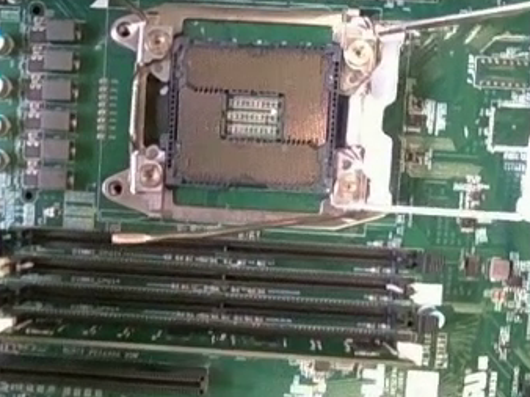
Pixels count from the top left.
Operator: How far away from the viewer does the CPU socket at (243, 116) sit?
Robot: 21.8 centimetres
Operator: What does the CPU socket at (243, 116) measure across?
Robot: 5.8 centimetres
